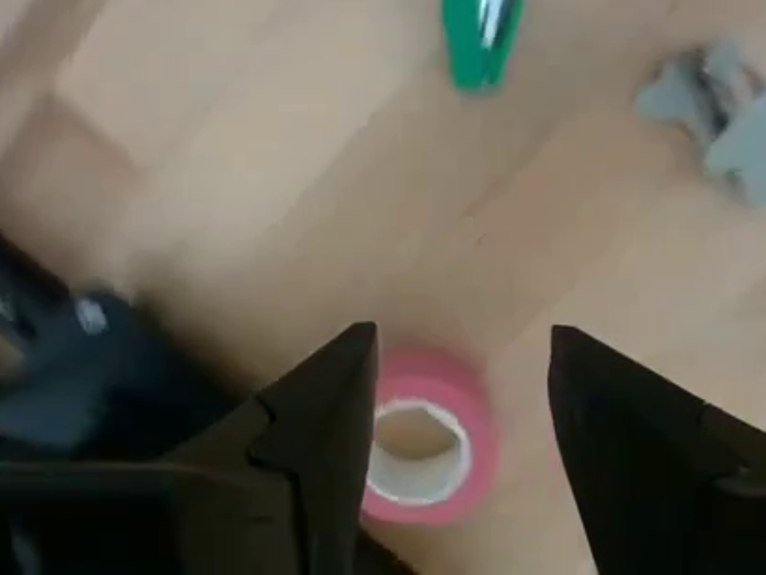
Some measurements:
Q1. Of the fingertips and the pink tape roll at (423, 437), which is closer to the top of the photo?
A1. the fingertips

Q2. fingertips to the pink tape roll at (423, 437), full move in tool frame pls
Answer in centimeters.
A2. 0.2 cm left, 10.0 cm down, 10.5 cm forward

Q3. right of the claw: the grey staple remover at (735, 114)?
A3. yes

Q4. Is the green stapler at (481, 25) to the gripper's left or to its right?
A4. right

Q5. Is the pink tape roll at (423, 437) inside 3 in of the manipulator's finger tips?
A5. no

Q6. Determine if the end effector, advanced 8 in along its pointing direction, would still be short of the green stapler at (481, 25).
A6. no

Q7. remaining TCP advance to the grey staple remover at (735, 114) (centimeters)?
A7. about 11.1 cm

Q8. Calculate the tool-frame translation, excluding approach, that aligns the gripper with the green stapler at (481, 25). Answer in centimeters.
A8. 1.4 cm right, 5.6 cm up

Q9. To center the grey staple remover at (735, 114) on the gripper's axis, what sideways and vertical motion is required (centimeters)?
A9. 10.2 cm right, 2.7 cm up

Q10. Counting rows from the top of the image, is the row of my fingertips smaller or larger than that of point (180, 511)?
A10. smaller

